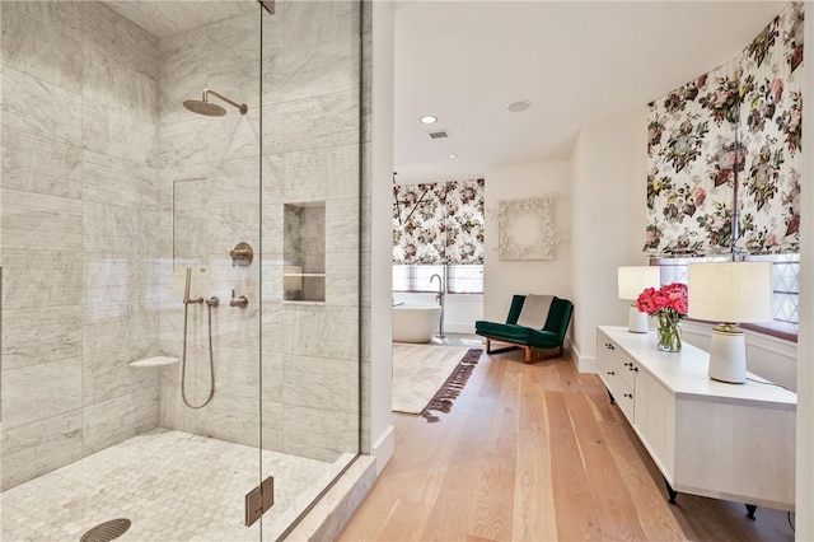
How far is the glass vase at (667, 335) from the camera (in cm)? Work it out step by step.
Edge pixels: (669, 314), (669, 352)
Physical size ≈ 23.3 cm
Size in pixels = 352 − 314 = 38 px
Focal length ≈ 370 px
Depth = focal length × physical size ÷ size in pixels = 370 × 23.3 ÷ 38 = 226.9 cm
